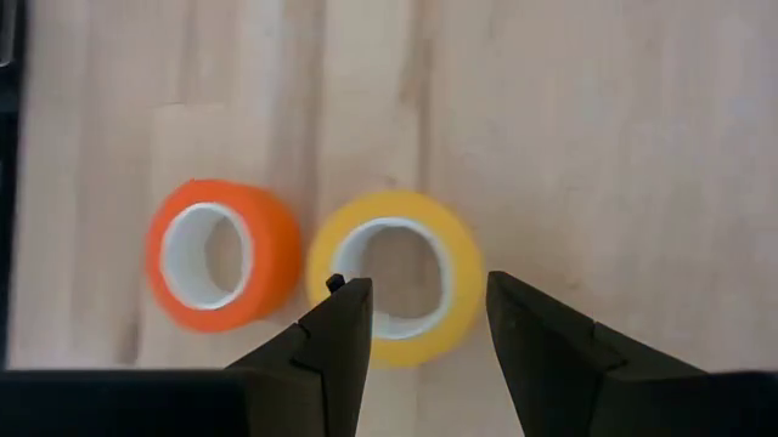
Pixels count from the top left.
what's the forward distance to the yellow tape roll at <395, 278> from the fingertips along the approach axis
47 millimeters
How far left/right must the TCP travel to sit in line with the orange tape roll at <224, 254>?
88 millimeters to the left
How far sideways must you move the gripper to be aligned with the yellow tape roll at <395, 278>?
8 millimeters to the left
How far ahead along the tool axis is the orange tape roll at <224, 254> from the TCP?
69 millimeters
